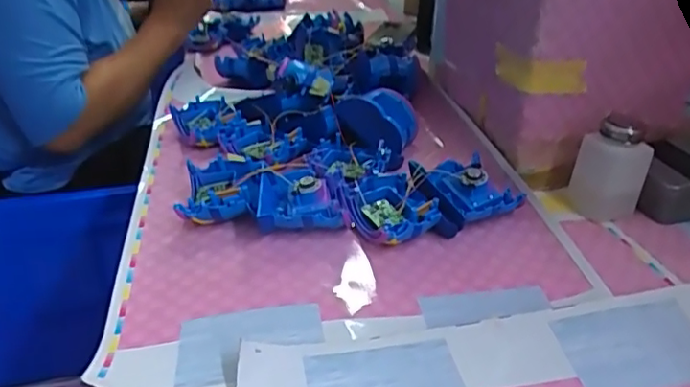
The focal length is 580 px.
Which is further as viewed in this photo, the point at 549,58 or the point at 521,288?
the point at 549,58

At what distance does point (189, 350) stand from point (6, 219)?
0.48 meters

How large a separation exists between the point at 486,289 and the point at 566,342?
82mm

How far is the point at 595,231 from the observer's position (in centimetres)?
57.3

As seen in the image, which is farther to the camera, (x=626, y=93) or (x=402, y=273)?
(x=626, y=93)

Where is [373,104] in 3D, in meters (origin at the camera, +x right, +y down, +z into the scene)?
(0.033, -0.102, 0.664)

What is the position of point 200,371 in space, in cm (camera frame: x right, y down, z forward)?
(-10.3, 12.7, 41.2)

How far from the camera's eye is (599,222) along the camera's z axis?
0.59m

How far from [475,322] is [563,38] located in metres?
0.29

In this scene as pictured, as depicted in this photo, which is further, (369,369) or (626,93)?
(626,93)

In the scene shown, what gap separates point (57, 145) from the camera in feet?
2.62

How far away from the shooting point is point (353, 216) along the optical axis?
55.1 centimetres

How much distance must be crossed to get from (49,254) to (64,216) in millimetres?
75

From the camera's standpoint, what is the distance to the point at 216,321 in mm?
454

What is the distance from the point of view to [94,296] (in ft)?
2.85

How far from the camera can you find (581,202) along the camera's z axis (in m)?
0.60

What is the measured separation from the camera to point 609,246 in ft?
1.80

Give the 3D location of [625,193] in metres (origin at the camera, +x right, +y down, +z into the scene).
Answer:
(0.281, 0.000, 0.577)

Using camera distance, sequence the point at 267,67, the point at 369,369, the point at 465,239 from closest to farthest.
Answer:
the point at 369,369, the point at 465,239, the point at 267,67

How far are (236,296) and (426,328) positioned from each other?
157mm

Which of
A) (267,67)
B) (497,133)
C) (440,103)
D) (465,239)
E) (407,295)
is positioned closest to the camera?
(407,295)

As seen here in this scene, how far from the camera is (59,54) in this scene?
2.509ft

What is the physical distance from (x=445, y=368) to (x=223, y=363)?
0.526 ft
